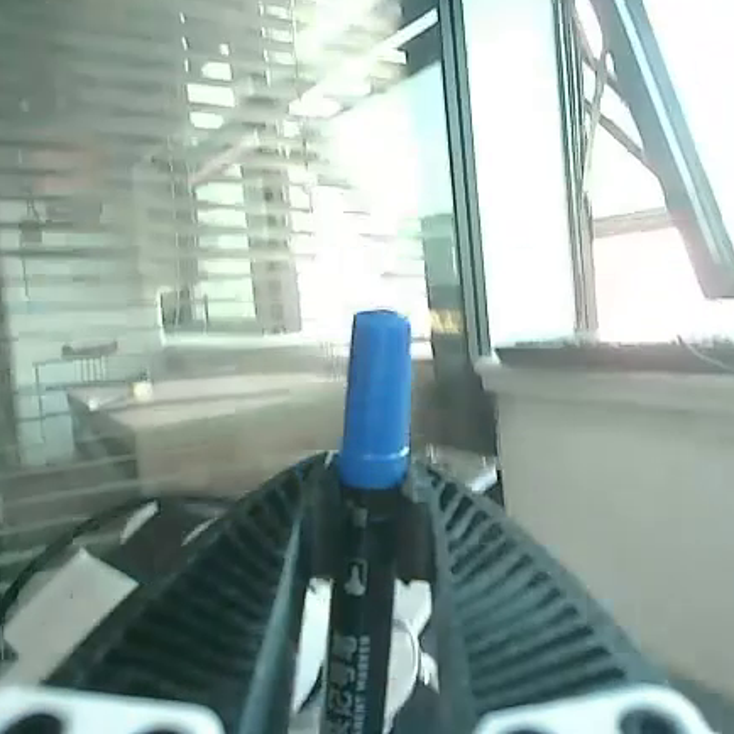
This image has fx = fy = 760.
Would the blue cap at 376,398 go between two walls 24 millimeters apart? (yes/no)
Yes.
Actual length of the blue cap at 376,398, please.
28 millimeters.
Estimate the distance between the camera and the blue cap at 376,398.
120 millimeters.
